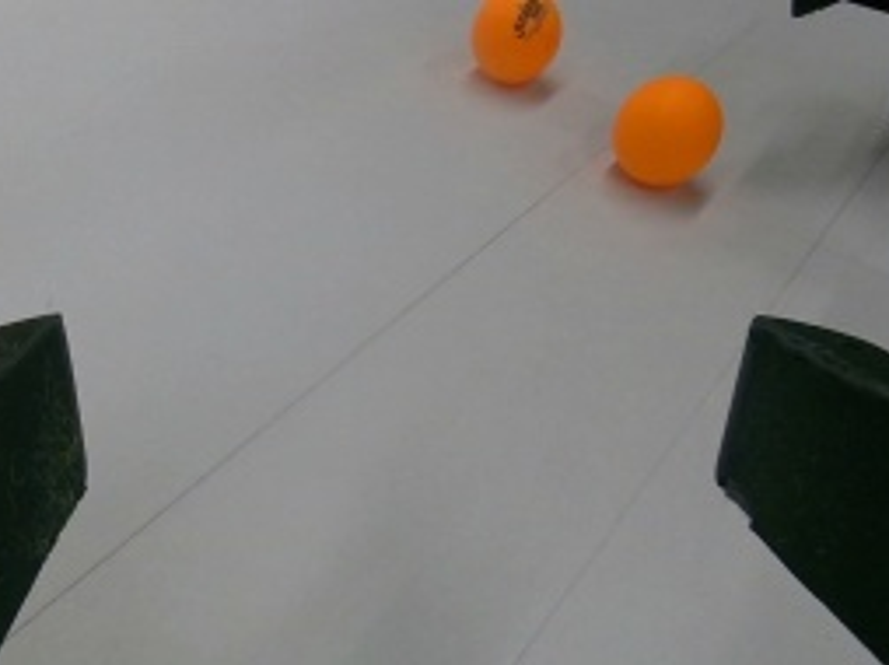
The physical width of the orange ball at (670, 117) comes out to 3.9 cm.
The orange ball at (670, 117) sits 28.1 cm from the camera.
